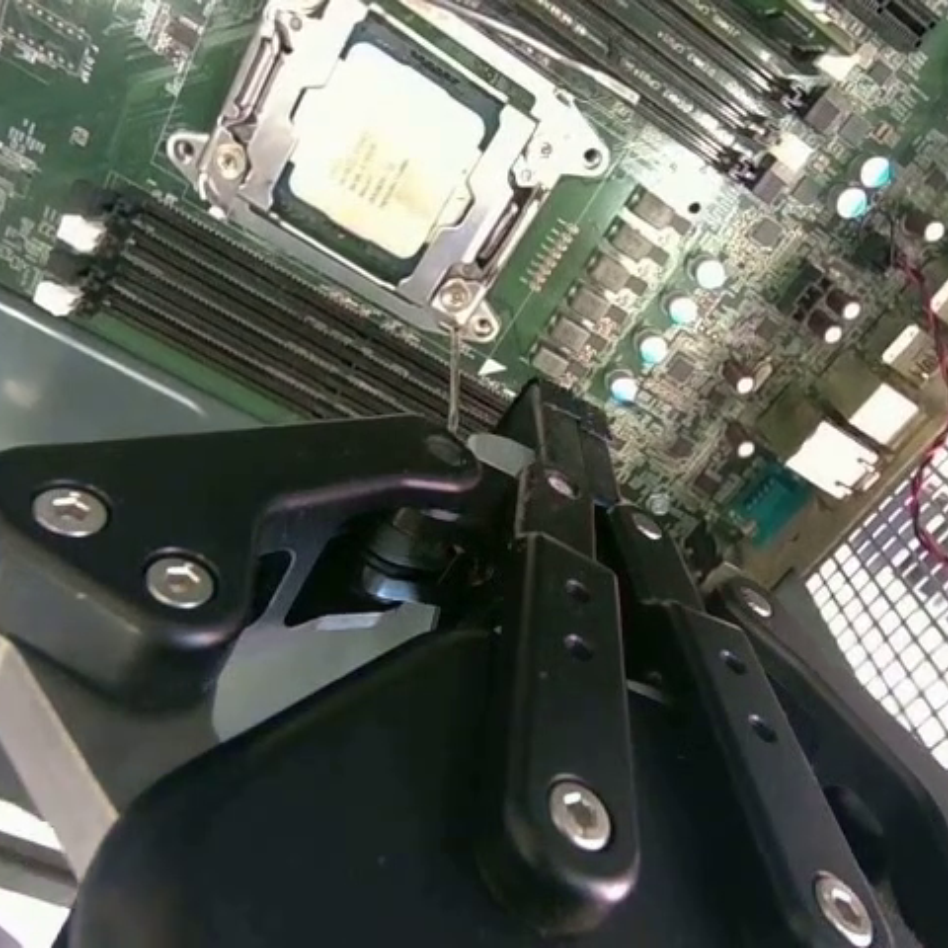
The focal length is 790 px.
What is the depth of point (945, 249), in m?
0.221
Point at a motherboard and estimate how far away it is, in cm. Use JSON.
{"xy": [650, 206], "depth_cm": 21.2}
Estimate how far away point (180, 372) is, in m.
0.239
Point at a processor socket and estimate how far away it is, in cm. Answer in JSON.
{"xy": [366, 149], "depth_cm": 20.4}
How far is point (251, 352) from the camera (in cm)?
23.7
